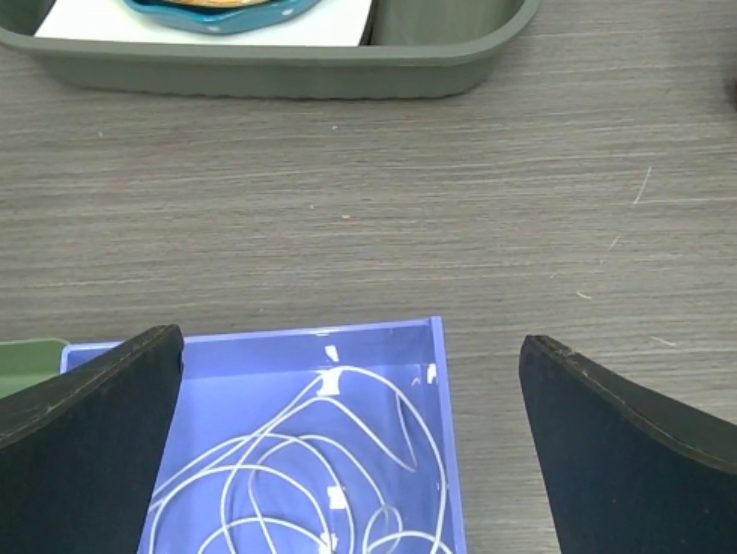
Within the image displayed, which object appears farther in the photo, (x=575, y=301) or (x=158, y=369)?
(x=575, y=301)

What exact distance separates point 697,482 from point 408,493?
23.5cm

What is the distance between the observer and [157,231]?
1.166 feet

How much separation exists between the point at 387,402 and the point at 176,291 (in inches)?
5.44

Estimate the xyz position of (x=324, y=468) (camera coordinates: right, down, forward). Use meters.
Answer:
(-0.023, 0.097, 0.298)

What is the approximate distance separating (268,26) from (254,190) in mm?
99

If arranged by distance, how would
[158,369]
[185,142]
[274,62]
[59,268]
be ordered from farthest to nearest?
[185,142]
[59,268]
[274,62]
[158,369]

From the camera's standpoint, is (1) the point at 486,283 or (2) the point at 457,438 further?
(1) the point at 486,283

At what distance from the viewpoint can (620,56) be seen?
1.265 feet

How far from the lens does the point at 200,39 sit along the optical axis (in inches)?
14.26

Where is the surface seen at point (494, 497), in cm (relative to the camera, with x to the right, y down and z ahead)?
(6.3, 11.0, 29.4)

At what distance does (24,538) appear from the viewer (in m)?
0.080

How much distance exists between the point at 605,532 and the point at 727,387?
0.256m

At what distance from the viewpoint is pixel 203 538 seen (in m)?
0.288

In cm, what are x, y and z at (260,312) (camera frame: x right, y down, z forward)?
(-6.1, 2.0, 33.4)

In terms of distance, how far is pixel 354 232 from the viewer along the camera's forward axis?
34.9 cm

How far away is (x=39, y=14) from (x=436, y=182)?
0.298 meters

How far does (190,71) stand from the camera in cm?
34.8

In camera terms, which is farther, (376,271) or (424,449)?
(376,271)

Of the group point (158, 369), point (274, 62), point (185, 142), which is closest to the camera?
point (158, 369)

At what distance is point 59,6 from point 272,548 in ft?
1.171

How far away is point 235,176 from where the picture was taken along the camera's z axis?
0.366 m

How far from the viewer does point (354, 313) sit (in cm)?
33.2
